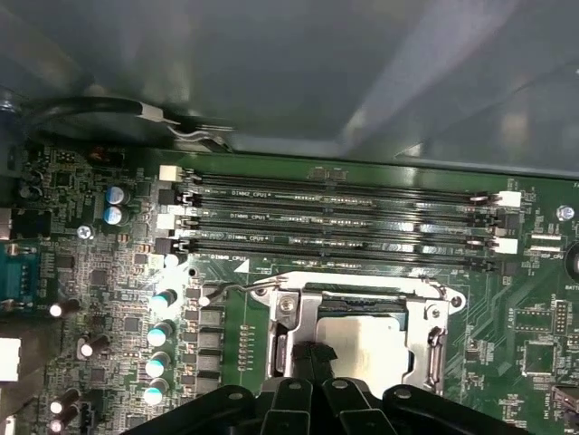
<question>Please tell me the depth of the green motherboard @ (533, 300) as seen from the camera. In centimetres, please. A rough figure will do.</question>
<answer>17 centimetres</answer>
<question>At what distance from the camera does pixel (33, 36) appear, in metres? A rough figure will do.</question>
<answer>0.08 metres</answer>
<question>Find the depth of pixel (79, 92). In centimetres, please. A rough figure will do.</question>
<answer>11 centimetres</answer>
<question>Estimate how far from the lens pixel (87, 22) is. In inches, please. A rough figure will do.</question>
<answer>3 inches</answer>
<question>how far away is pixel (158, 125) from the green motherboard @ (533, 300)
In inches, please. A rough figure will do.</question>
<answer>7 inches</answer>
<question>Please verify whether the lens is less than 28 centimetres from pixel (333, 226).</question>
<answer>yes</answer>
